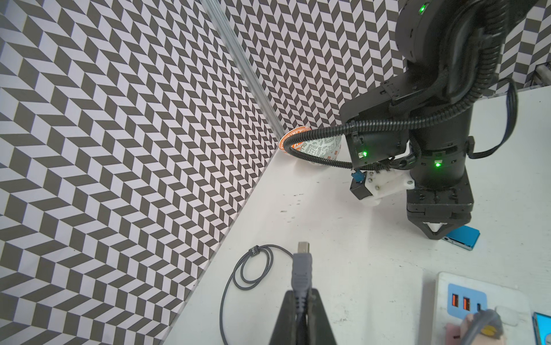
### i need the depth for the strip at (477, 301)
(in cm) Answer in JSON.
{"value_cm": 21.2}

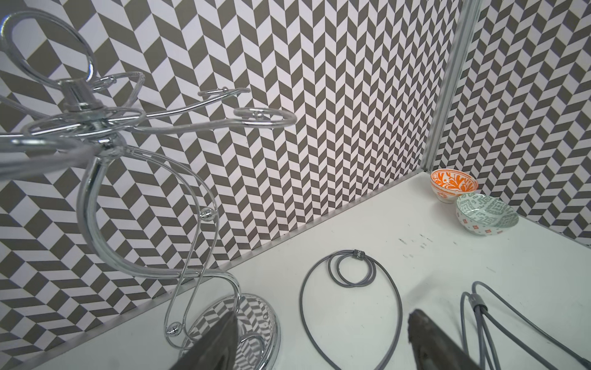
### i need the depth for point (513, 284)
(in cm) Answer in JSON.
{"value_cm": 38.6}

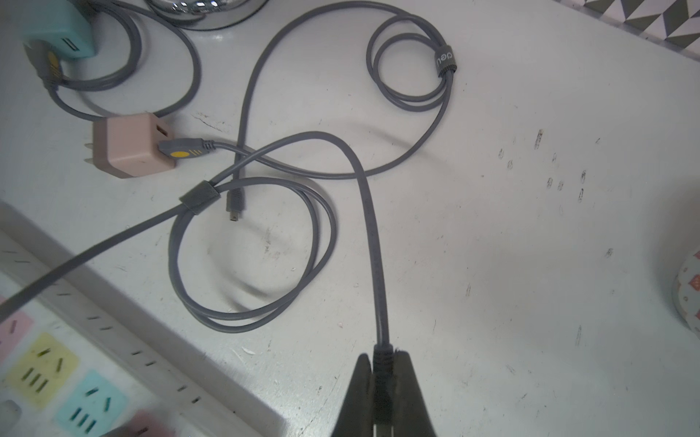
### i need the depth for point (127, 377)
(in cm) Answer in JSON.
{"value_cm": 16.2}

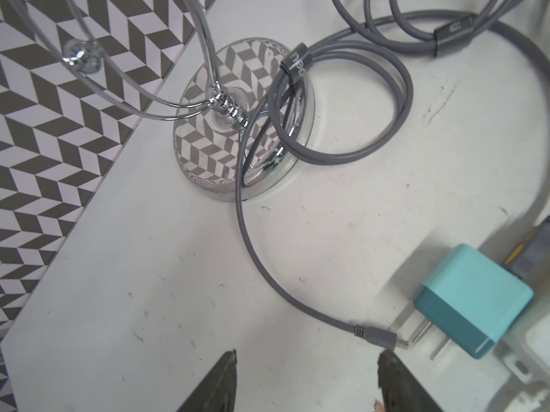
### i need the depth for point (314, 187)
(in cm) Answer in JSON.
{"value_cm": 20.1}

